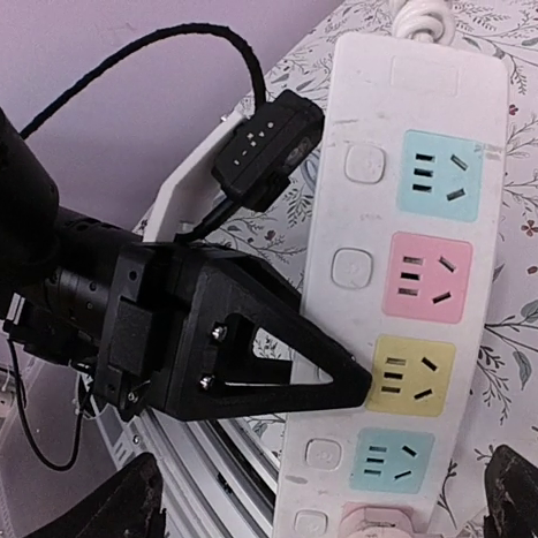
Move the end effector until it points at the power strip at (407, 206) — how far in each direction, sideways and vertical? right by 34 millimeters, then up by 48 millimeters
